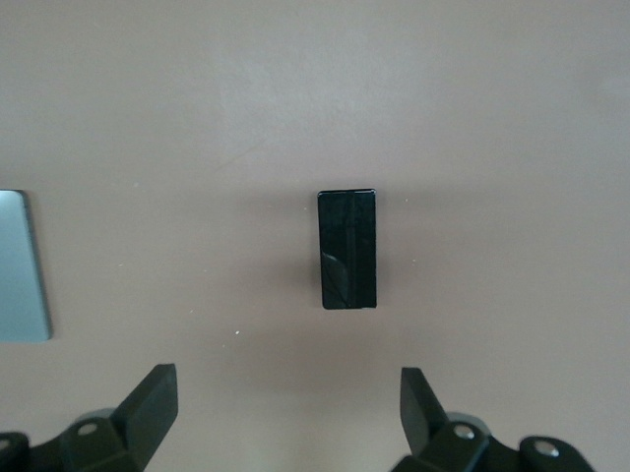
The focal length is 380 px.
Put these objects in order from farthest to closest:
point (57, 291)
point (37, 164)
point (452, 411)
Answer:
point (452, 411) > point (57, 291) > point (37, 164)

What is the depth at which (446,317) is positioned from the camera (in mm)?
514

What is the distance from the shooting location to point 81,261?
0.500 m

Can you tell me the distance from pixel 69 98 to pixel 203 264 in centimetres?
25.3

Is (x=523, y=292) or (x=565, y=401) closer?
(x=523, y=292)

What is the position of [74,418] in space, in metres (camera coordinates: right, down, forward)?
(-0.362, 0.270, 0.562)

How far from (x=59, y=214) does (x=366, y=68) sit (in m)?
0.425

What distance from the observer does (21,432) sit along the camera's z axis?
1.859 ft

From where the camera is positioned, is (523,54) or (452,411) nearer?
(523,54)

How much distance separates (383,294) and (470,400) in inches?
8.28

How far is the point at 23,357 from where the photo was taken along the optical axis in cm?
53.8

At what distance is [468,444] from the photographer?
9.9cm

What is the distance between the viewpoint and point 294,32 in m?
0.429

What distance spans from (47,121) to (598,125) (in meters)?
0.662

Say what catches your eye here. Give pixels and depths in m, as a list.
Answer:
- phone (347, 250): 0.483 m

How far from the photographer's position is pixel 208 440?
0.568m

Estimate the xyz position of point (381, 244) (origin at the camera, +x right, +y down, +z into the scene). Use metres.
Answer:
(0.082, 0.009, 0.491)

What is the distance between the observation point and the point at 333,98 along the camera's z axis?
17.57 inches
